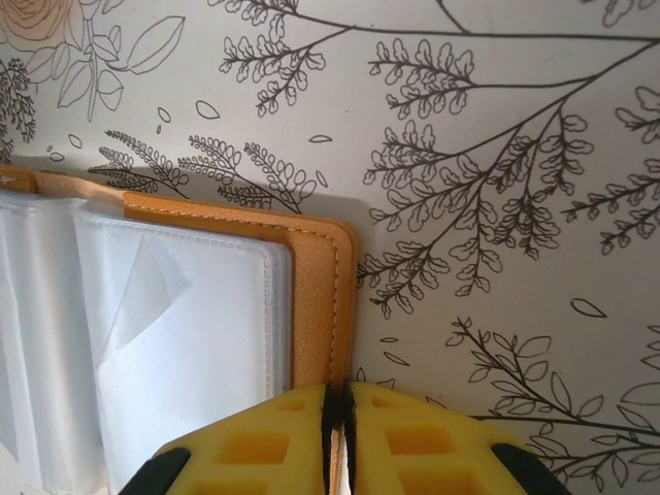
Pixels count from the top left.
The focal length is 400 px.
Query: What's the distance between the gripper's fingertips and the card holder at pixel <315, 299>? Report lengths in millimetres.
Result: 26 millimetres
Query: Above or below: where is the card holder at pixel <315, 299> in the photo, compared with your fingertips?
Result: above
